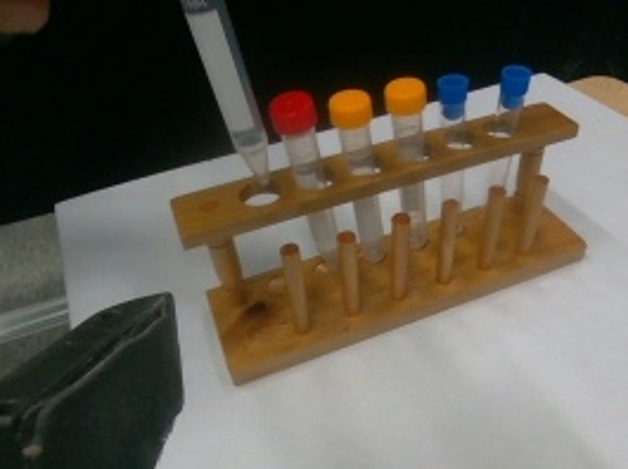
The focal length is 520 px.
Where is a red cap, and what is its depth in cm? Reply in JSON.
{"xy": [292, 110], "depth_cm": 23.5}
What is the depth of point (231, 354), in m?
0.28
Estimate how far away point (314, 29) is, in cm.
101.5
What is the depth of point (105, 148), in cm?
103.9
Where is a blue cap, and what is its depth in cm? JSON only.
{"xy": [517, 74], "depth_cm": 28.3}
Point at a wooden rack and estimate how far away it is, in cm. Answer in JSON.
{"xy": [292, 313], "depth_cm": 28.3}
